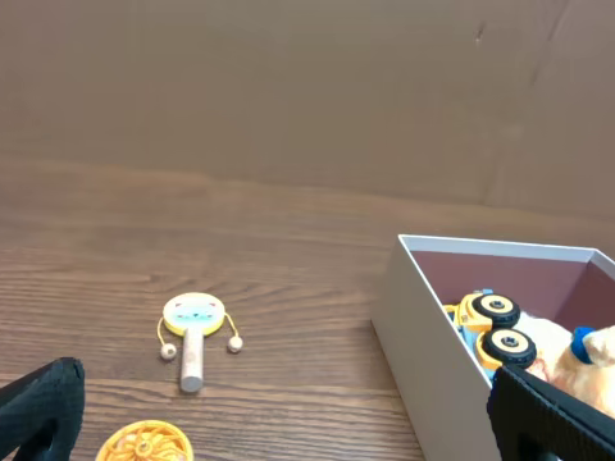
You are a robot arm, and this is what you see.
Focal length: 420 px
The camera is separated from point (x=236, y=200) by 0.55 meters.
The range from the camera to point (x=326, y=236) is 0.51 meters.
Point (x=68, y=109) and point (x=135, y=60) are 0.12 meters apart.
